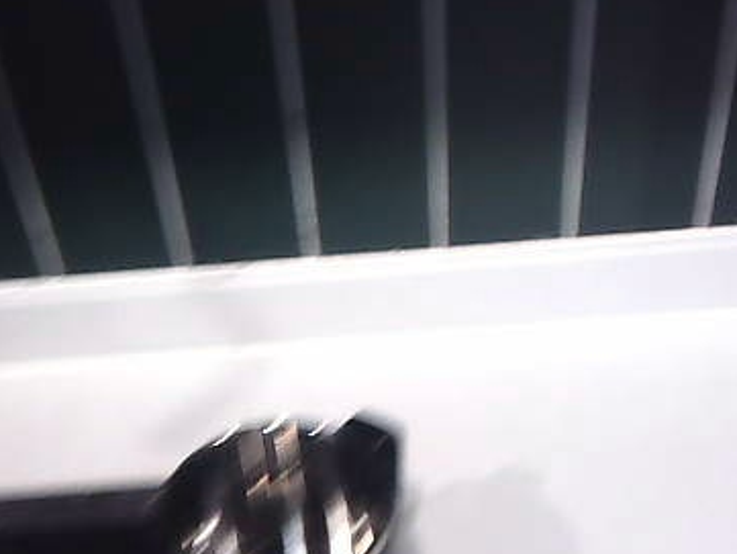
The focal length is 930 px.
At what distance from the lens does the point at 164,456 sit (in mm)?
501

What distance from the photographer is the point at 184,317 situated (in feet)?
1.814

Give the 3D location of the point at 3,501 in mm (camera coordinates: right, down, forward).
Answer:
(-188, 116, 473)

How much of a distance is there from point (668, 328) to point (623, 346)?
3.3 centimetres

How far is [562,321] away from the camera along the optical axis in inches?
22.55

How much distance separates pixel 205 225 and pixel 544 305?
20.8 cm

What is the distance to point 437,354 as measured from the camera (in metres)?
0.560

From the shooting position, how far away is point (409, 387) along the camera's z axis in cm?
53.7

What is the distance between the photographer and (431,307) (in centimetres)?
56.0

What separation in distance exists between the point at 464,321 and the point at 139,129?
0.223m

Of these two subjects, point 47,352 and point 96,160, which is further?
point 47,352

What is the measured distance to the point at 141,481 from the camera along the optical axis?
19.19 inches

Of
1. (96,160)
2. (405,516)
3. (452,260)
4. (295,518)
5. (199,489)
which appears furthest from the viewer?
(452,260)

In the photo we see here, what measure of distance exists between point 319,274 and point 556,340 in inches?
5.87

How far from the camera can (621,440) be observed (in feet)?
1.626

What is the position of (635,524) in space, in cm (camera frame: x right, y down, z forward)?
(12.8, 11.8, 45.1)

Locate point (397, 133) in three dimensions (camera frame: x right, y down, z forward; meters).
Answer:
(0.015, -0.078, 0.505)

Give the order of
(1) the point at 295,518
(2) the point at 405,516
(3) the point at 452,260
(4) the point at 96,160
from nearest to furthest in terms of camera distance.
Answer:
(1) the point at 295,518, (2) the point at 405,516, (4) the point at 96,160, (3) the point at 452,260

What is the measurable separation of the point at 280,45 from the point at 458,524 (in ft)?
0.835

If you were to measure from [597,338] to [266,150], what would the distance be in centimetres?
22.9

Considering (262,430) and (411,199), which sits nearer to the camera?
(262,430)

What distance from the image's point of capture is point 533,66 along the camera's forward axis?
48.8 centimetres

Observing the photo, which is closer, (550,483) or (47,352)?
(550,483)
